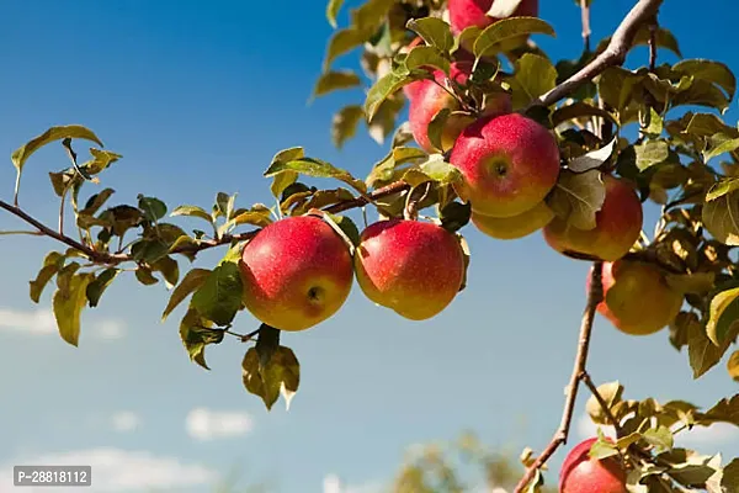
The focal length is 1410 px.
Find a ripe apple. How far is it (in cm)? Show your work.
Location: (296, 272)
Opposite edges: (258, 318), (333, 229)
Size in the image = sqrt((333 - 258)**2 + (318 - 229)**2) = 116 px
True size ~ 7.9 cm
Depth = focal length * true size / size in the image = 1410 * 7.9 / 116 = 96.0 cm
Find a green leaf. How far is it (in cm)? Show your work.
Location: (315, 170)
Opposite edges: (272, 163), (363, 183)
Size in the image = sqrt((363 - 272)**2 + (183 - 163)**2) = 93 px
True size ~ 6.4 cm
Depth = focal length * true size / size in the image = 1410 * 6.4 / 93 = 97.0 cm
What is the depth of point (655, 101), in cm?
117.1
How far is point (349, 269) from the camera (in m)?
0.981
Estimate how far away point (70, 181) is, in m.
1.120
